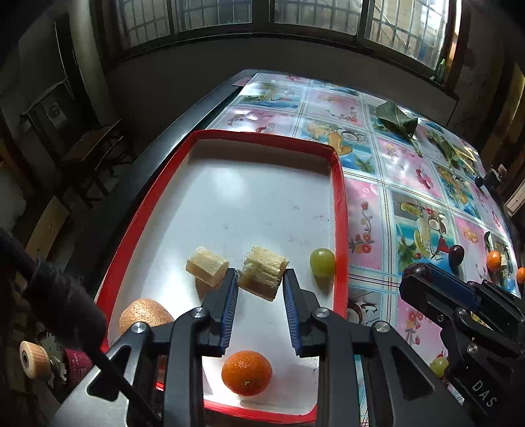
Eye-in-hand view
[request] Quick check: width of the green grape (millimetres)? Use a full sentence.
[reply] Width-wise, the green grape comes in at 23 mm.
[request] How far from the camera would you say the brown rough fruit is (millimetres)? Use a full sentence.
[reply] In camera coordinates, the brown rough fruit has a depth of 119 mm.
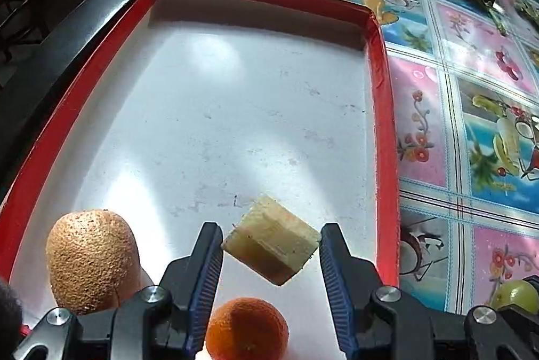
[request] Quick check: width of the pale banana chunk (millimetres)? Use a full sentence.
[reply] Width-wise, the pale banana chunk comes in at 27 mm.
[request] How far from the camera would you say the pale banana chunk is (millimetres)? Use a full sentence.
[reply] In camera coordinates, the pale banana chunk has a depth of 107 mm.
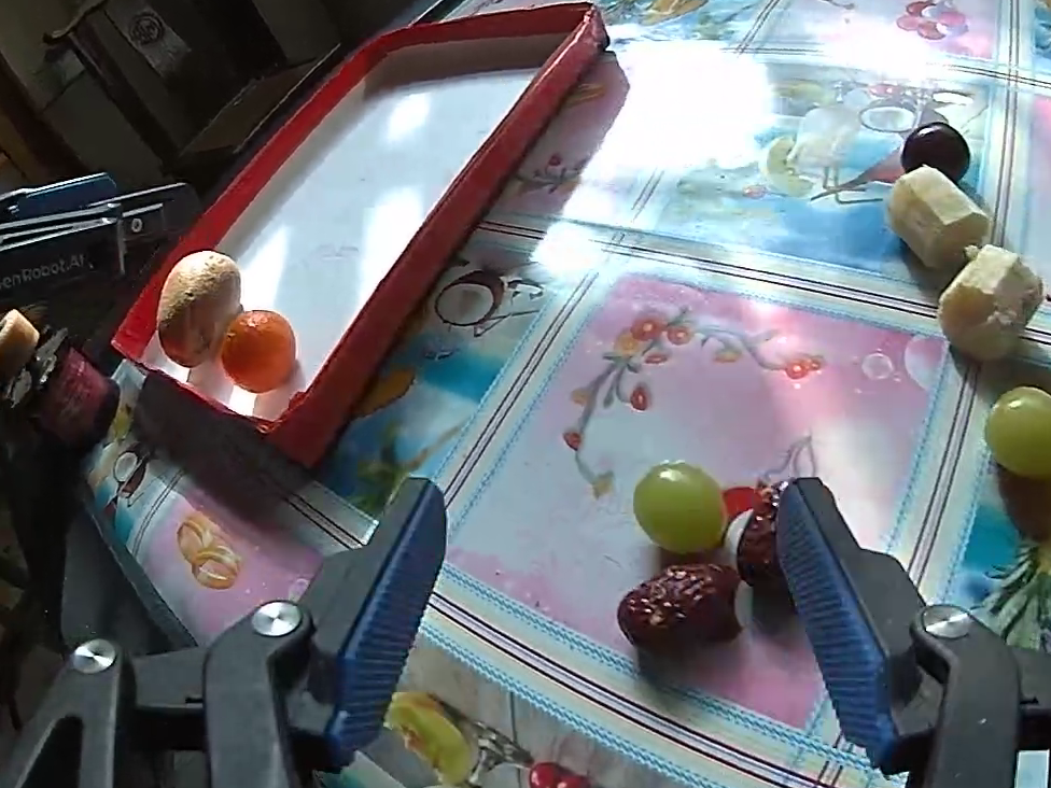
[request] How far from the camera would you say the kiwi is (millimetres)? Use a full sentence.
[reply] In camera coordinates, the kiwi has a depth of 289 mm.
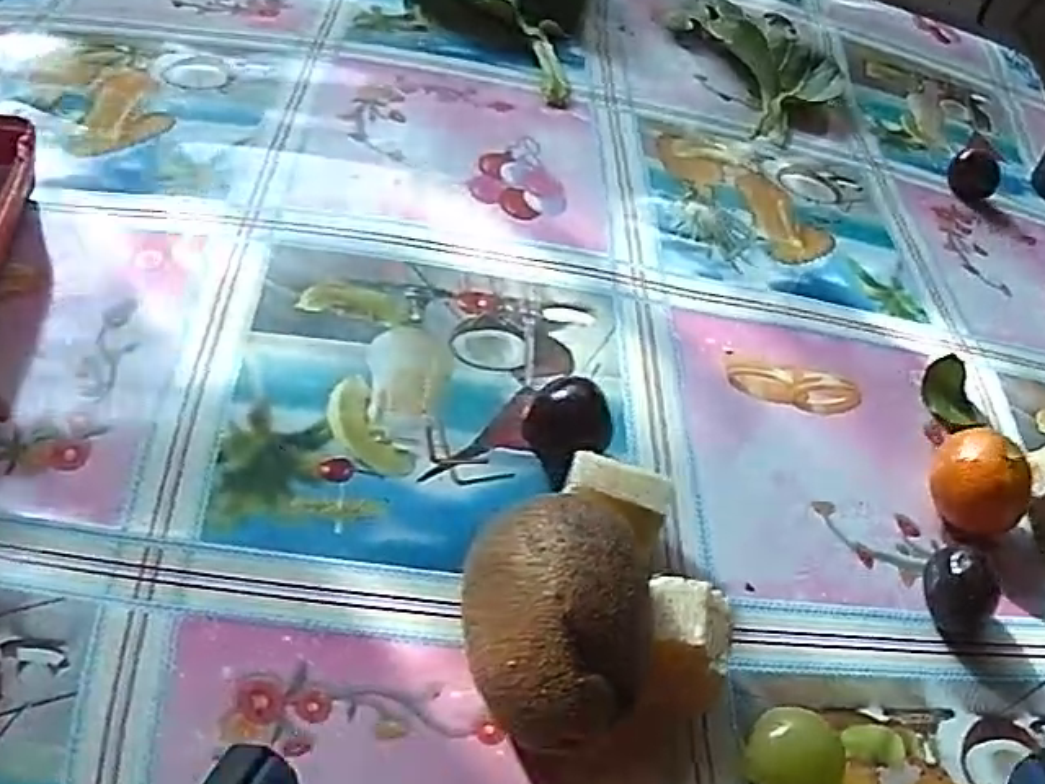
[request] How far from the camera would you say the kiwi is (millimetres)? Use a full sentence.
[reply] In camera coordinates, the kiwi has a depth of 218 mm.
